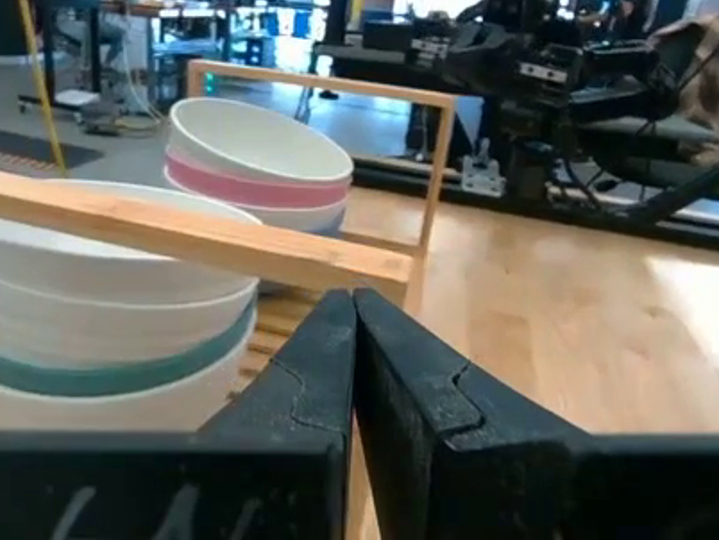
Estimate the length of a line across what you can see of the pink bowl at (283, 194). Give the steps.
Real size ≈ 13.1 cm
Edge pixels: (169, 172), (342, 199)
Size in the image = √((342 - 169)² + (199 - 172)²) = 175 px
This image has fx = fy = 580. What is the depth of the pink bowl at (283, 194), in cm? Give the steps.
Depth = focal length · real size / size in the image = 580 · 13.1 / 175 = 43.4 cm
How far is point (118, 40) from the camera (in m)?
4.360
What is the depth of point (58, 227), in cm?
18.3
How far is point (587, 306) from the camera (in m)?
0.523
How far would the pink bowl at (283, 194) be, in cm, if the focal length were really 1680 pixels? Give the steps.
Depth = focal length · real size / size in the image = 1680 · 13.1 / 175 = 125.8 cm
